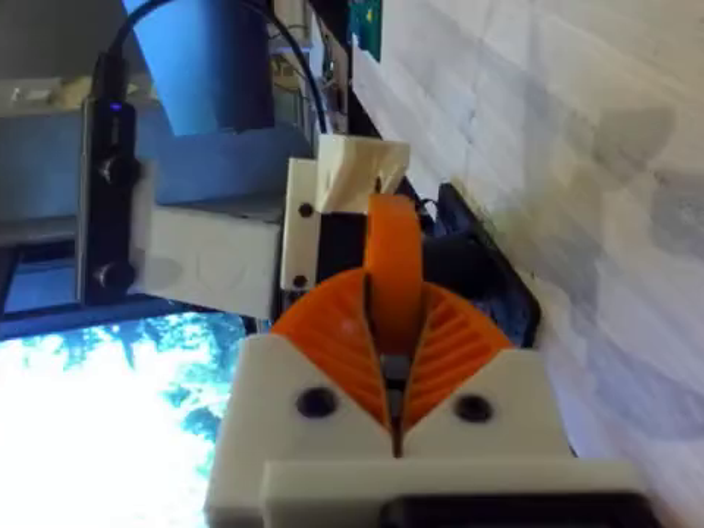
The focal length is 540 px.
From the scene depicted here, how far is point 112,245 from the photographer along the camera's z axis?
13.80 inches

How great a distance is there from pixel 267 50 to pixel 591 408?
5.769 feet

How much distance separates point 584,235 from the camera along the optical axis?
0.344 meters

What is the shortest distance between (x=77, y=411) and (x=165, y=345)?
50.5 cm

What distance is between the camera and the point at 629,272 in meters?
0.306

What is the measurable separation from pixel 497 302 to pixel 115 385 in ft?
9.193

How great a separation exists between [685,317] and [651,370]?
4.6cm

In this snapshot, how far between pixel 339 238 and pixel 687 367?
0.200 meters

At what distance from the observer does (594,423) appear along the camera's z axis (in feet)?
1.199

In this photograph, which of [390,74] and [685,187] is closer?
[685,187]

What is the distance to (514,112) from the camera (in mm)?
408

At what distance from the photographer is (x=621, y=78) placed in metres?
0.289

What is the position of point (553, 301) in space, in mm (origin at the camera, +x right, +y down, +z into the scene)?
(151, 28, 394)

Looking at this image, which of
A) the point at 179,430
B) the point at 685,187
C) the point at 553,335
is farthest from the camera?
the point at 179,430

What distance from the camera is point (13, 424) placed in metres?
2.691

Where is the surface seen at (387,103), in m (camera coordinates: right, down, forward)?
(0.050, -0.223, 0.739)

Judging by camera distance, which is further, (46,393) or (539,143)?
(46,393)

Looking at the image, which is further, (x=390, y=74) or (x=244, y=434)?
(x=390, y=74)

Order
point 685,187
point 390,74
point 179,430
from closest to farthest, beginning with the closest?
1. point 685,187
2. point 390,74
3. point 179,430

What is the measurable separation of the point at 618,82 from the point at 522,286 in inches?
7.19

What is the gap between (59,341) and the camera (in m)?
2.936

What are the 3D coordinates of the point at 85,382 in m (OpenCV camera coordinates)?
(-1.356, 0.604, 2.841)

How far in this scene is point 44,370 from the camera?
2.850m
